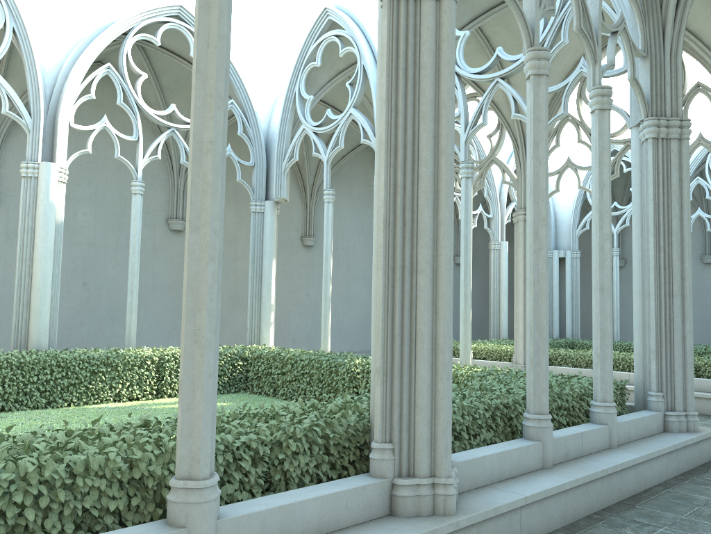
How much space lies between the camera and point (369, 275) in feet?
71.5

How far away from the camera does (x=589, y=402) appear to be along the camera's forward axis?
6.83 meters

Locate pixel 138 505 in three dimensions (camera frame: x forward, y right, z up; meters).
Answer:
(3.42, -1.20, -1.32)

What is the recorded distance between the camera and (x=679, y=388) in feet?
23.6

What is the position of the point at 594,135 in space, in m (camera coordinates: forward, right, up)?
(6.50, 2.52, 1.39)

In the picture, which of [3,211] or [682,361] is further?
[3,211]

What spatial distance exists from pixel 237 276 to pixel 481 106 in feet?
34.3

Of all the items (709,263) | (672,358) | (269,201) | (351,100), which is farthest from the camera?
(709,263)

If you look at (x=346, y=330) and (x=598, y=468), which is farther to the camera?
(x=346, y=330)

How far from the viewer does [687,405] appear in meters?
7.18

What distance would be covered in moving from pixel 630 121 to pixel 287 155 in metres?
7.25

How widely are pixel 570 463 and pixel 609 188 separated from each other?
9.21ft

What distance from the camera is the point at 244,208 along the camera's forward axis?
18327mm

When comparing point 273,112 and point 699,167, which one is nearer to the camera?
point 273,112

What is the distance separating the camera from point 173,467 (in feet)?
10.9

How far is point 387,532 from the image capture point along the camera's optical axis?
362 centimetres

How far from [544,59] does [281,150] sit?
8.35 m

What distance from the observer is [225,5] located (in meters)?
3.25

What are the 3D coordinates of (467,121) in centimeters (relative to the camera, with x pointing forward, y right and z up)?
(981, 179, 232)

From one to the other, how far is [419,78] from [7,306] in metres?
12.9

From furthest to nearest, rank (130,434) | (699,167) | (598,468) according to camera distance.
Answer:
(699,167) > (598,468) > (130,434)

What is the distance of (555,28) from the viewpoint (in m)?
8.70

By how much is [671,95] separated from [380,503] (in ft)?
20.7
